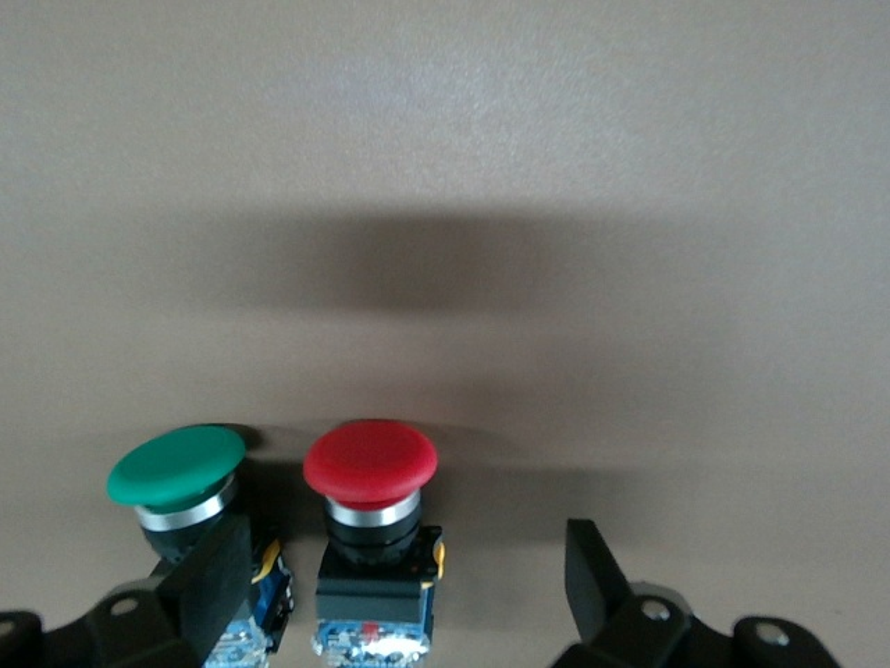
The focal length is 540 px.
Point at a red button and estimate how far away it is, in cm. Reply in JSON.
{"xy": [366, 465], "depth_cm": 15.4}
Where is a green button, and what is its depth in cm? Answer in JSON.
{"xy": [177, 469], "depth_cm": 15.5}
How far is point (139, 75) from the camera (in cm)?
15.0
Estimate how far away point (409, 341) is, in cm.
16.9
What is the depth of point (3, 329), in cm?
17.2
